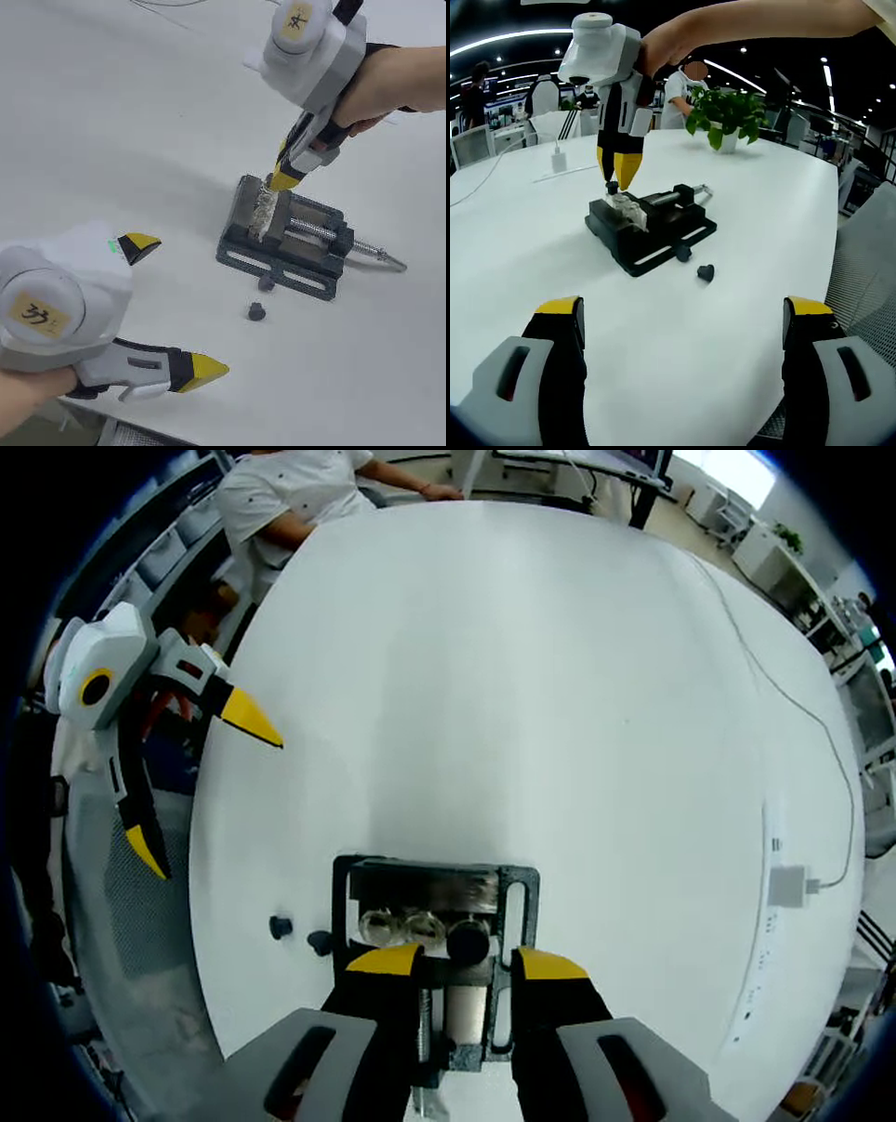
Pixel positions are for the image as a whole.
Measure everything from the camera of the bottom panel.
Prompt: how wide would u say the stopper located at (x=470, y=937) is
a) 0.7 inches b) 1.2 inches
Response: a)

